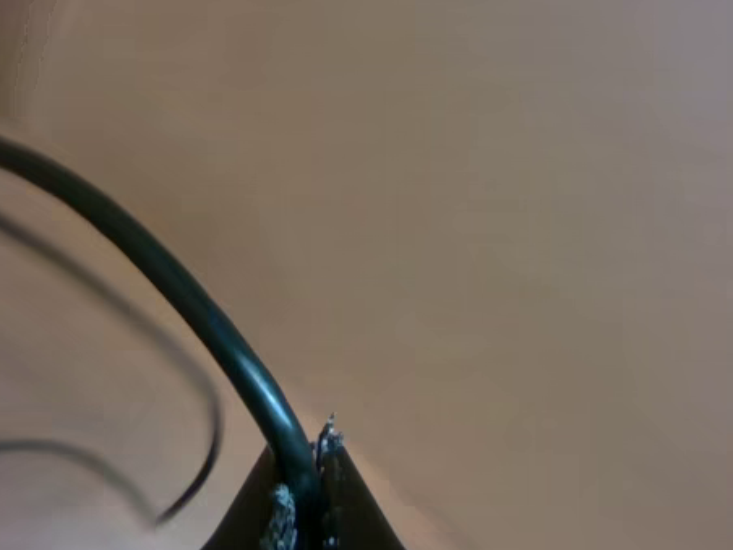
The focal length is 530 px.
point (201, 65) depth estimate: 326 millimetres.
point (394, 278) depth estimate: 375 millimetres.
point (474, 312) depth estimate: 373 millimetres.
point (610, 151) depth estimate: 292 millimetres.
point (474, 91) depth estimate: 293 millimetres.
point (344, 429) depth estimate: 481 millimetres.
